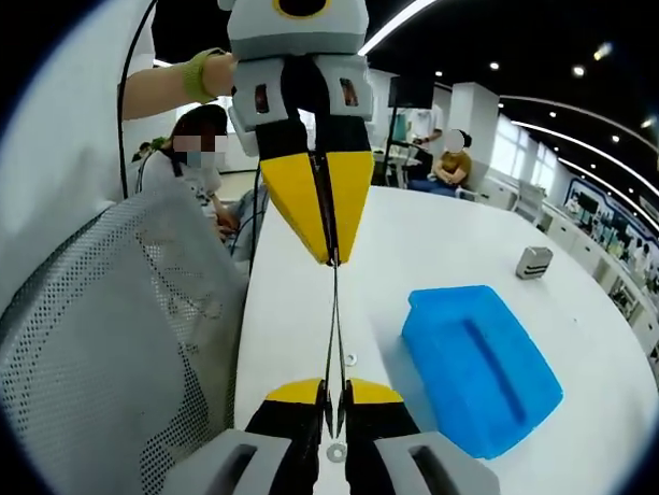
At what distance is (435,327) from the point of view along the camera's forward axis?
0.225 meters

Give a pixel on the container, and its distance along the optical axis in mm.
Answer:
[482, 366], 177 mm

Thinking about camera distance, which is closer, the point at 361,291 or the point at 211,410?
the point at 211,410

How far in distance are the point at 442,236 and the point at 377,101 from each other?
13.766 feet

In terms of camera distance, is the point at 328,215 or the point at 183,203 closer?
the point at 328,215

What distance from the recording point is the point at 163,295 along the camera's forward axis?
6.11 inches

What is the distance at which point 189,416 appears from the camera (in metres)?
0.124

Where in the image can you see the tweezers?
[334, 317]

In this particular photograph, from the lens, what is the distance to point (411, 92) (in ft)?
4.909

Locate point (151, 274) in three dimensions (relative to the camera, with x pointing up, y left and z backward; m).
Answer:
(-0.019, 0.150, -0.147)

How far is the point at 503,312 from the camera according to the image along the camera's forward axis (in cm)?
18.8

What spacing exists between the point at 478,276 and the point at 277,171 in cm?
38.5

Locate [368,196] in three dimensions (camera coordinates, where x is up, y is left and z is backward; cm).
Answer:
(15.0, -11.2, -64.8)

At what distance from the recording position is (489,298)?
21.1cm

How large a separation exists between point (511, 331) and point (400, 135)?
6.097 ft

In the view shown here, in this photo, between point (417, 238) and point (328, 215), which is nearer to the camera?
point (328, 215)

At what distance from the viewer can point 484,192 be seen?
8.875 feet

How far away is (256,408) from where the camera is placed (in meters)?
0.140

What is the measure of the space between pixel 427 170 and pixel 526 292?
7.236ft
